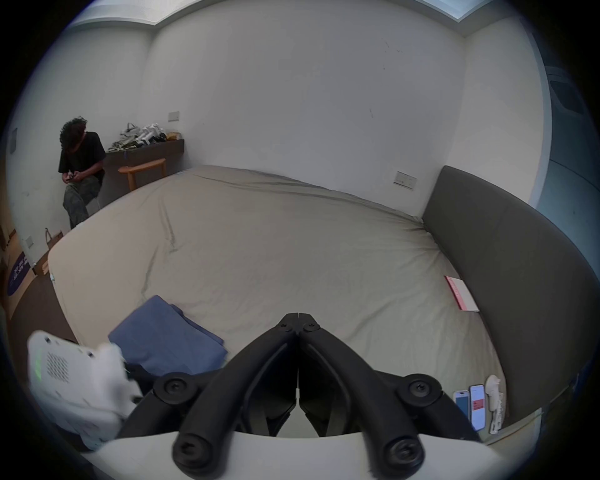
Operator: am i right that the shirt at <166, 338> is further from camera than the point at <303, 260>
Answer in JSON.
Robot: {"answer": false}
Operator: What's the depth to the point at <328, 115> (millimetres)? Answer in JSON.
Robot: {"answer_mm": 1044}
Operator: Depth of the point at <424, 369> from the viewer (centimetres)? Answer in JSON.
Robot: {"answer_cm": 30.4}
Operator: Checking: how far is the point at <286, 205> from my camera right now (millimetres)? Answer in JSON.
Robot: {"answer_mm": 931}
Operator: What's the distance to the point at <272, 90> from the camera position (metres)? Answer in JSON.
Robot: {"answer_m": 1.001}
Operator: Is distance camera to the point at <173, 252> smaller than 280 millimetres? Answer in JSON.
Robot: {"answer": false}
